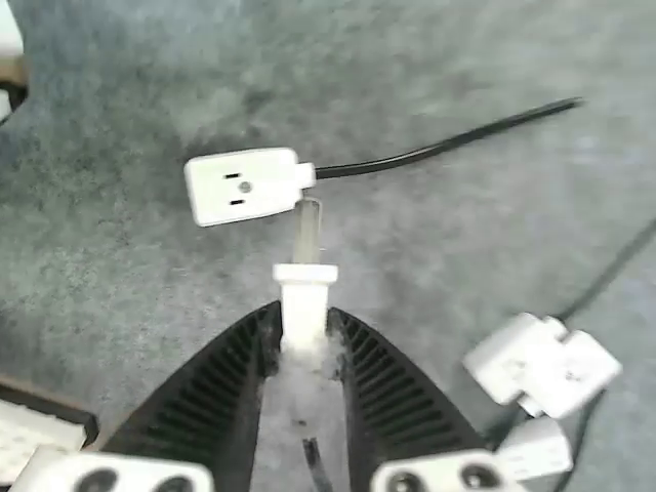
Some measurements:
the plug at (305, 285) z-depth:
4.7 inches
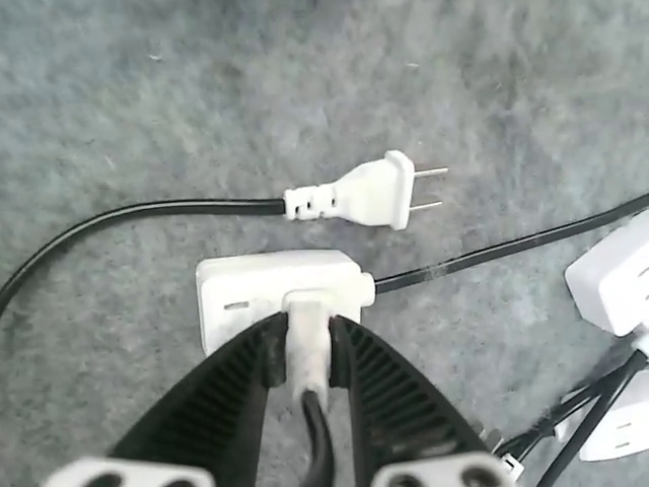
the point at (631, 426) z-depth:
8.0 inches
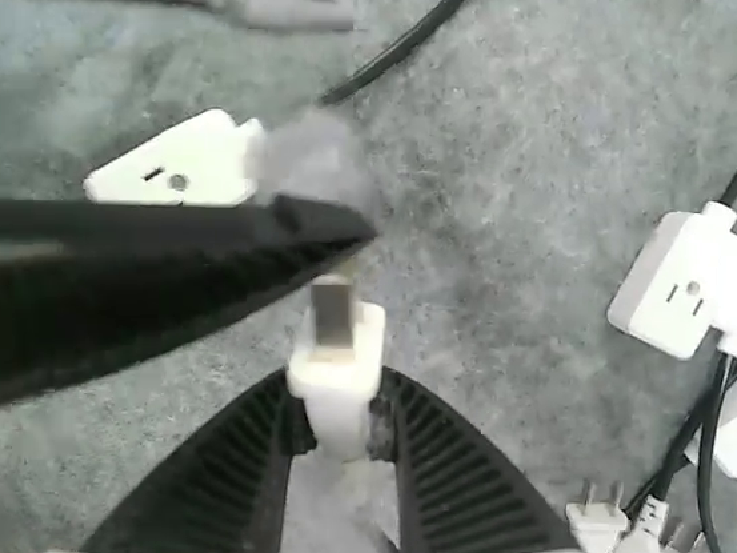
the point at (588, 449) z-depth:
9.7 inches
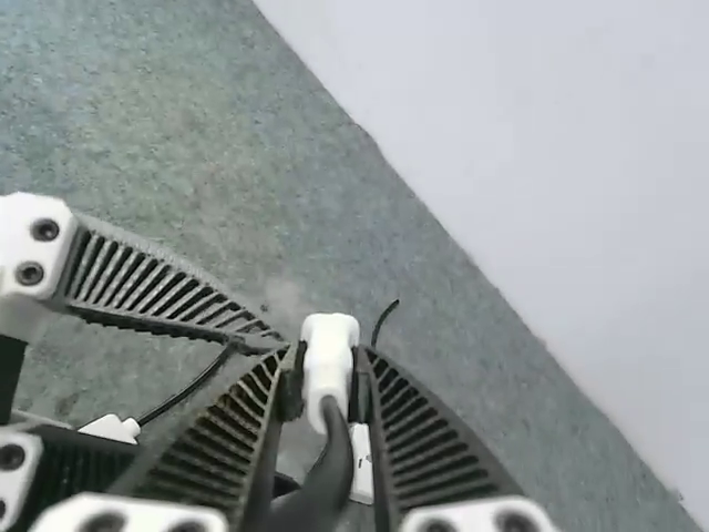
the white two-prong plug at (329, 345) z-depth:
5.0 inches
